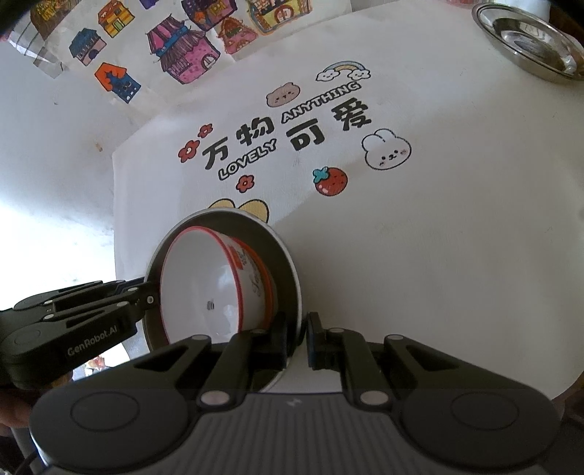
Weighing point (224, 156) against point (359, 167) for camera distance, the nearer is point (359, 167).
For point (273, 425) versus point (335, 245), the deeper object is point (335, 245).
Along the camera's viewing axis, point (493, 120) is 6.7 inches out.
The depth of point (375, 365) is 2.8 inches.
The z-distance from the camera to point (176, 203) is 10.7 inches.
